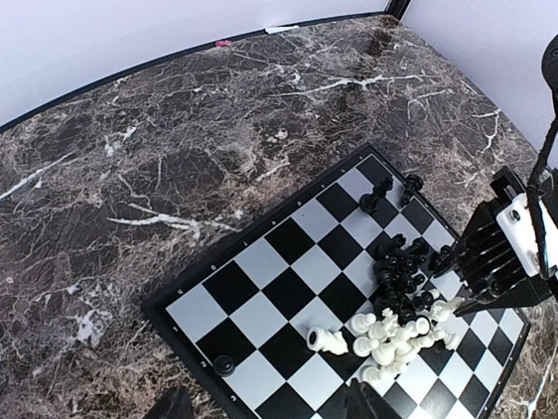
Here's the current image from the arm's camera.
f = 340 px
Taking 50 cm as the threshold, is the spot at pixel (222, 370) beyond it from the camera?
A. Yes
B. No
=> B
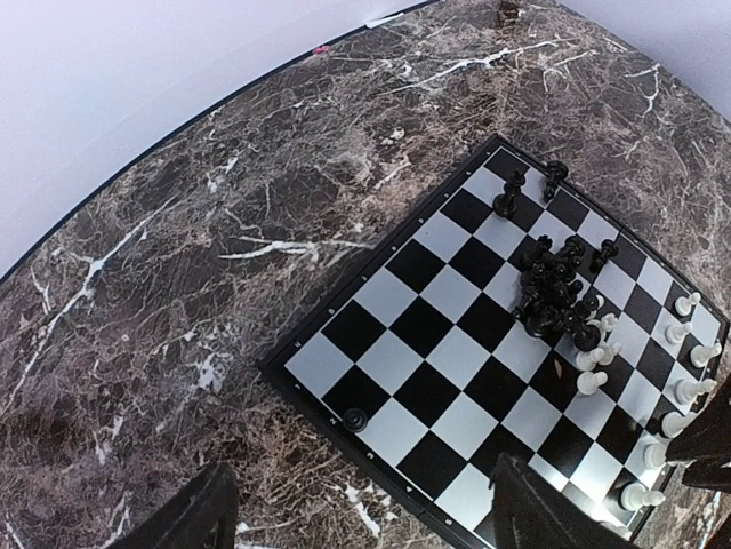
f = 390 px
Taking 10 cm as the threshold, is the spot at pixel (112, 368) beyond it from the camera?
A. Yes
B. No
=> A
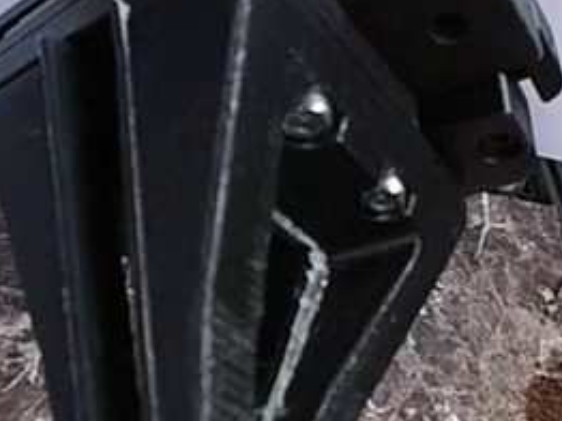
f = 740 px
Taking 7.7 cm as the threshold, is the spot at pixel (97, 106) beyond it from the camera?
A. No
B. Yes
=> B
